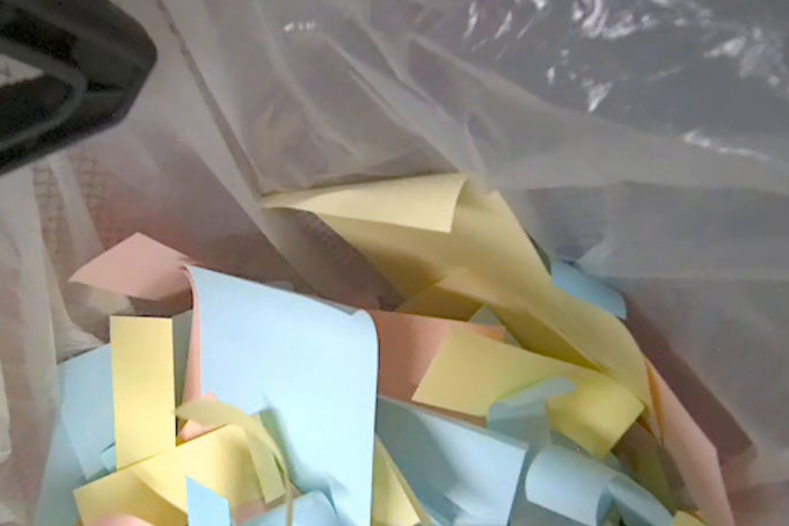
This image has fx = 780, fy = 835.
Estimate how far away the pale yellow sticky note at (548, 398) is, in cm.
18.6
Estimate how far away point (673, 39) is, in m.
0.096
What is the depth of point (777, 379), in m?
0.124
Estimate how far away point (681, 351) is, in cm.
15.3
